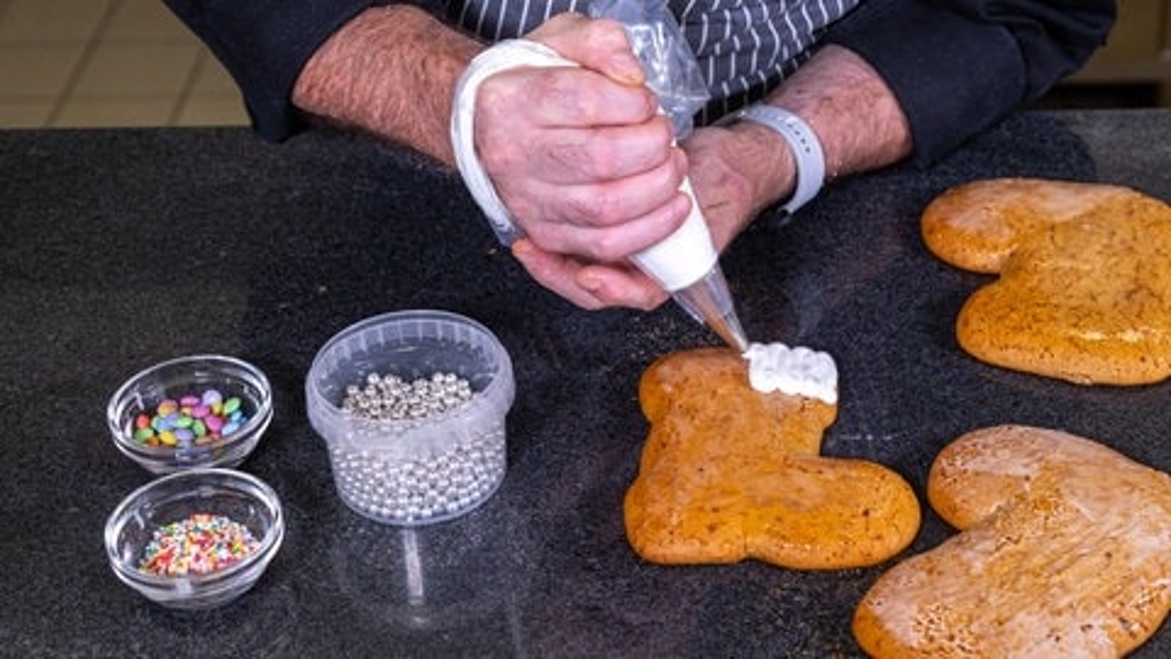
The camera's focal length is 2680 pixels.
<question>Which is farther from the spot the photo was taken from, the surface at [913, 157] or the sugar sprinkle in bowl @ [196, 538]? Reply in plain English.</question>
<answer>The surface at [913, 157] is more distant.</answer>
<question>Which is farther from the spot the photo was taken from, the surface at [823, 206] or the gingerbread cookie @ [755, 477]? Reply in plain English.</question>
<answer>The surface at [823, 206] is more distant.</answer>
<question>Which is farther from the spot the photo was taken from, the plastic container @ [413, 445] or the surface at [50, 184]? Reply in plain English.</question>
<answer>The surface at [50, 184] is more distant.</answer>
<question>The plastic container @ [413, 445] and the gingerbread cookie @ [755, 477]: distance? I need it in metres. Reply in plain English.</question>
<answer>Around 0.16 meters.</answer>
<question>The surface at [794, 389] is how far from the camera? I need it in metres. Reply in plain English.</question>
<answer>Roughly 1.27 meters.</answer>
